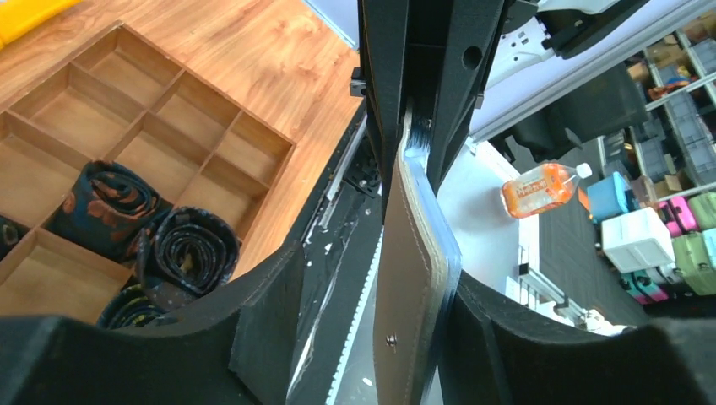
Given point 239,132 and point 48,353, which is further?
point 239,132

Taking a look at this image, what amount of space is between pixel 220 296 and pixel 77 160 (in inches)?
15.34

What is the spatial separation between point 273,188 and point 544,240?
2895mm

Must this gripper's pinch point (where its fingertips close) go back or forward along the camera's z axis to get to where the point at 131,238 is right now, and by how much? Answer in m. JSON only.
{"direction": "forward", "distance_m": 0.202}

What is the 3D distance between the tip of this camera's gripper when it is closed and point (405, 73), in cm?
8.6

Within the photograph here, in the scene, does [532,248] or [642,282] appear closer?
[532,248]

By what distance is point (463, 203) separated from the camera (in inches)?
32.30

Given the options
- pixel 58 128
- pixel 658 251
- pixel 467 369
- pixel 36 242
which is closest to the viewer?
pixel 467 369

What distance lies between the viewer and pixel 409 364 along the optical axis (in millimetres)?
108

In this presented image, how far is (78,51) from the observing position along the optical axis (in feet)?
1.277

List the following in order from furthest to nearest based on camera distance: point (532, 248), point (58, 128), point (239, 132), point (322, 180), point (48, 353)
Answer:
point (532, 248) → point (322, 180) → point (239, 132) → point (58, 128) → point (48, 353)

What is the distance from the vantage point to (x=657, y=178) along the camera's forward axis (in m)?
4.085

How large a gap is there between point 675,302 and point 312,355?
4.243m

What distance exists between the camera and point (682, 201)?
11.896ft

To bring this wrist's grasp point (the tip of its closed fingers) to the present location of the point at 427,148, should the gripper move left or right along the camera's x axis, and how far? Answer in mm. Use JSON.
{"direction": "right", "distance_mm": 29}

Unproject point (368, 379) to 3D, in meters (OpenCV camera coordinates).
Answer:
(0.006, 0.243, 0.511)

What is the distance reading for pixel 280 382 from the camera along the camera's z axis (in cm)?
11.4

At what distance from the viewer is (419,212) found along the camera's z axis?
0.110 meters

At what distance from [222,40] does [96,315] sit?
0.435 metres

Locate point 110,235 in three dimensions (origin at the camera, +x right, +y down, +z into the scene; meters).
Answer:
(-0.236, 0.027, 0.335)

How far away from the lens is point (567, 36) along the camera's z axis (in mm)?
450

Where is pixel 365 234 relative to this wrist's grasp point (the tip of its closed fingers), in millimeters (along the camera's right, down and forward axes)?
(2, 29, 456)

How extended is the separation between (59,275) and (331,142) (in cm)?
41.7

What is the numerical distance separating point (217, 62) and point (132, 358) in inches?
23.30

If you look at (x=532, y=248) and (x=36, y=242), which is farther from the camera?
(x=532, y=248)

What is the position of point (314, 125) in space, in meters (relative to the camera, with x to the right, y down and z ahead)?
(-0.086, -0.140, 0.631)

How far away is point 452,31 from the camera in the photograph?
0.152 m
